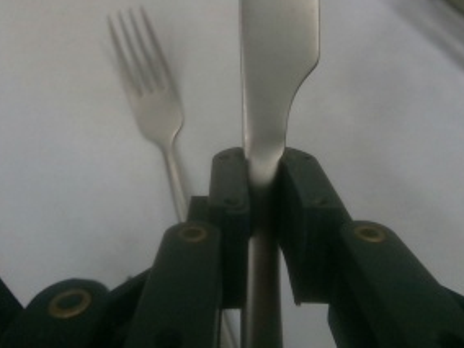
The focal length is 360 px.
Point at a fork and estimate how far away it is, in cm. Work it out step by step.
Pixel: (144, 71)
Opposite edges: (138, 122), (181, 106)
Apparent size = √((181 − 138)² + (122 − 106)²) = 46 px
True size ≈ 2.3 cm
Distance = focal length × true size ÷ apparent size = 360 × 2.3 ÷ 46 = 18.0 cm
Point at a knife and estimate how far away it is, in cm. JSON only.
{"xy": [280, 0], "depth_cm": 8.1}
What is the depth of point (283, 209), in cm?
8.7
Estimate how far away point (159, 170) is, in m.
0.18
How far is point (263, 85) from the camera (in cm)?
8.1
